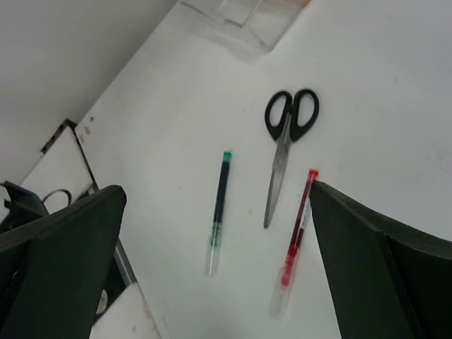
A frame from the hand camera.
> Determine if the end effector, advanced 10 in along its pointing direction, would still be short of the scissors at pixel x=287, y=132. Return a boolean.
false
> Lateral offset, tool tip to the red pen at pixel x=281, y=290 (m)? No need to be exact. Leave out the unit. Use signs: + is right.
0.05
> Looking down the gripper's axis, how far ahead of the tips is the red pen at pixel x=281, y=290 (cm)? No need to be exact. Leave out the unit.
1
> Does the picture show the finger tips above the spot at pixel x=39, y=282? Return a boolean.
true
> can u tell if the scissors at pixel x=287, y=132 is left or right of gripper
right
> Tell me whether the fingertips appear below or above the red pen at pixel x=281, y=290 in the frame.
above
